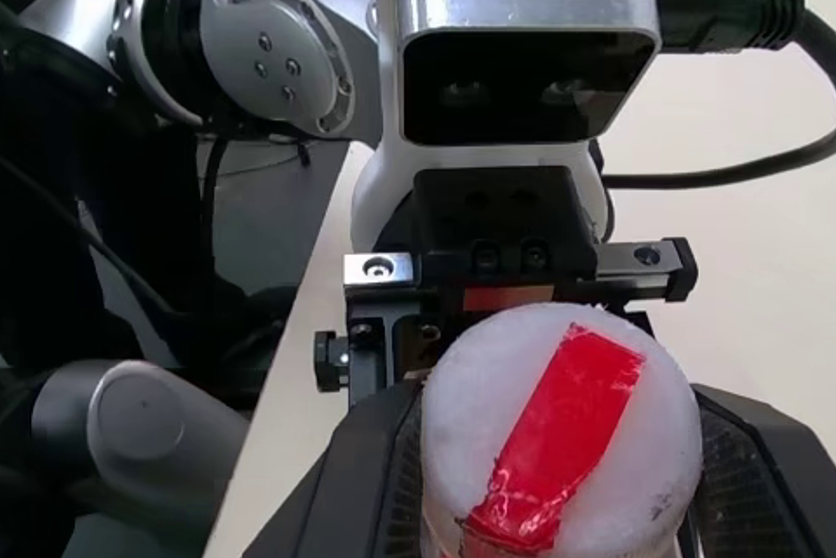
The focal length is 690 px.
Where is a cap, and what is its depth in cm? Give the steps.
Pixel: (558, 445)
Edges: (422, 454), (701, 454)
Apparent size = 701 - 422 = 279 px
Real size: about 3.4 cm
Depth = focal length * real size / apparent size = 690 * 3.4 / 279 = 8.4 cm
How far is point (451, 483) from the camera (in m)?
0.08
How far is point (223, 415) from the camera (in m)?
0.46
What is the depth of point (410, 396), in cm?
9.0
